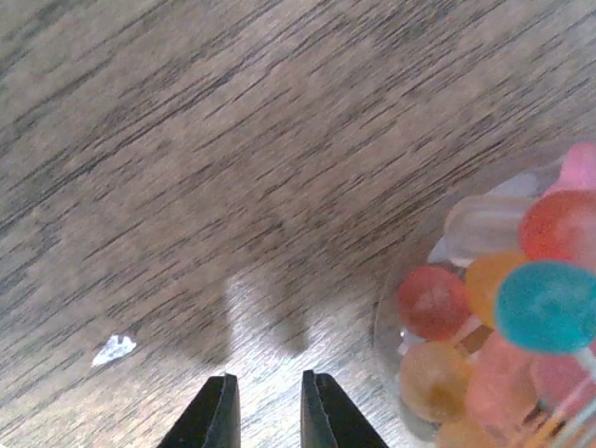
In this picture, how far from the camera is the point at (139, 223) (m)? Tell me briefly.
It's about 0.088 metres away.
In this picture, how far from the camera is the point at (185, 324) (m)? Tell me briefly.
It's about 0.098 metres away.
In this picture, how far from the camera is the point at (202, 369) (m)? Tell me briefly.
It's about 0.103 metres away.
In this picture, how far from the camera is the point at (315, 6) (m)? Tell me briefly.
It's about 0.080 metres away.
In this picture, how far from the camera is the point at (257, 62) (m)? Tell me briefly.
It's about 0.082 metres away.
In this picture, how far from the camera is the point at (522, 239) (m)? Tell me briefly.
It's about 0.079 metres away.
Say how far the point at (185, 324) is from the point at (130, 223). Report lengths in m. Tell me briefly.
Best guess: 0.025 metres.
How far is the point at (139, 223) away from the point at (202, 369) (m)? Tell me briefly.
Roughly 0.036 metres.
